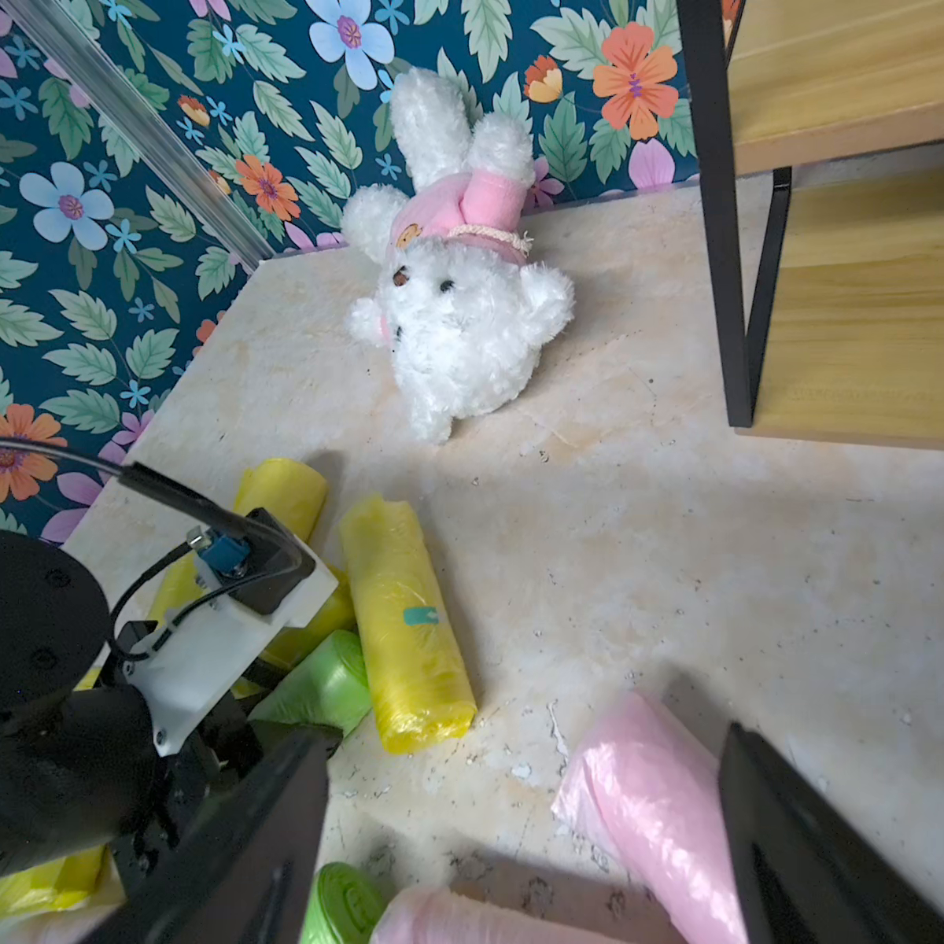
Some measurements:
The sideways and vertical offset from the gripper's axis to the pink roll @ x=651, y=800 is 2 inches to the right and 5 inches down.
Along the tool axis, the pink roll @ x=651, y=800 sits beyond the tool tip by 3 inches.
